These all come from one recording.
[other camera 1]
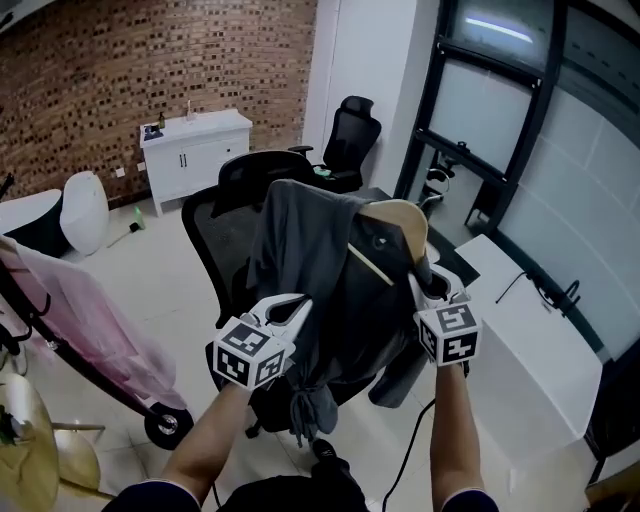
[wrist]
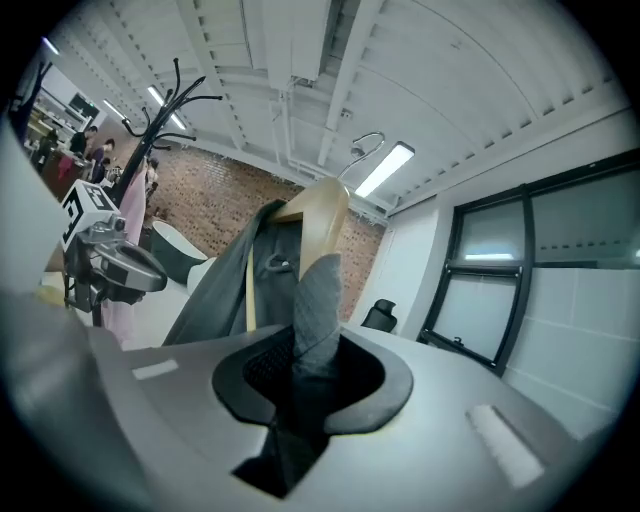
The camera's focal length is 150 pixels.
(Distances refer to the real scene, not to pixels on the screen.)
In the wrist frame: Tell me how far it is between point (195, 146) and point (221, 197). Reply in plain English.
The vector from point (195, 146) to point (221, 197) has a length of 1.66m.
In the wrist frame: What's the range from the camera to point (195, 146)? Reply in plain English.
From the lens, point (195, 146) is about 2.43m away.
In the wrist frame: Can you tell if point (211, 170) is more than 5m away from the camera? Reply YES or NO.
NO
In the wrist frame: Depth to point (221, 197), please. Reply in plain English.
The z-distance from the camera to point (221, 197) is 2.52m.
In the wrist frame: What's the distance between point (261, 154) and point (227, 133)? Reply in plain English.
Between point (261, 154) and point (227, 133), the distance is 0.93m.
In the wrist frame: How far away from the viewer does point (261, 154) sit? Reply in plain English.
The range from the camera to point (261, 154) is 2.64m.
